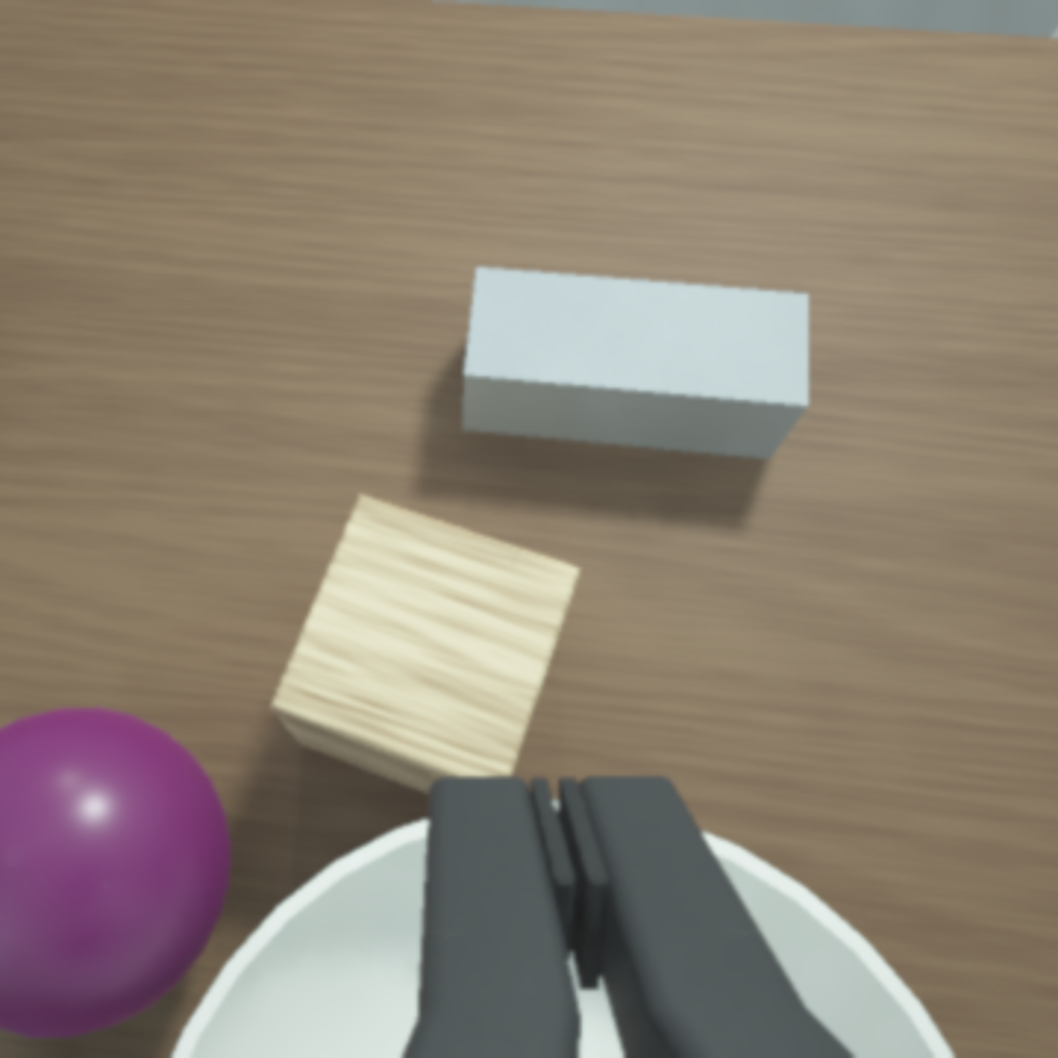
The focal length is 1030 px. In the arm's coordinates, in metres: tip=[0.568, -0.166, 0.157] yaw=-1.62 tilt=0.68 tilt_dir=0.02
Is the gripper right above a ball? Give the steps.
Ball: pixel (66, 871)
Spot straight below the gripper: (489, 874)
Error right in the image ≈ -0.080 m
Error up in the image ≈ 0.000 m
Image right, in the arm's axes = (cos(yaw), sin(yaw)) = (cos(-1.62), sin(-1.62)) = (-0.049, -0.999)
Image up, in the arm's axes = (-sin(yaw), cos(yaw)) = (0.999, -0.049)
Move = error right * image right + error up * image up = -0.080 * (-0.049, -0.999) + 0.000 * (0.999, -0.049) = (0.004, 0.080) m
New position = tip + move = (0.568, -0.166) + (0.004, 0.080) = (0.572, -0.086) m
Length of the move = sqrt(0.004^2 + 0.080^2) = 0.080 m
Lined up (within 0.02 m)? 0.080 >= 0.02, so no
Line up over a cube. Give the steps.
Cube: pixel (424, 648)
Spot straight below the gripper: (489, 874)
Error right in the image ≈ -0.014 m
Error up in the image ≈ 0.044 m
Image right, in the arm's axes = (cos(yaw), sin(yaw)) = (cos(-1.62), sin(-1.62)) = (-0.049, -0.999)
Image up, in the arm's axes = (-sin(yaw), cos(yaw)) = (0.999, -0.049)
Move = error right * image right + error up * image up = -0.014 * (-0.049, -0.999) + 0.044 * (0.999, -0.049) = (0.045, 0.012) m
New position = tip + move = (0.568, -0.166) + (0.045, 0.012) = (0.613, -0.154) m
Length of the move = sqrt(0.045^2 + 0.012^2) = 0.047 m
Lined up before the move (within 0.02 m)? 0.047 >= 0.02, so no
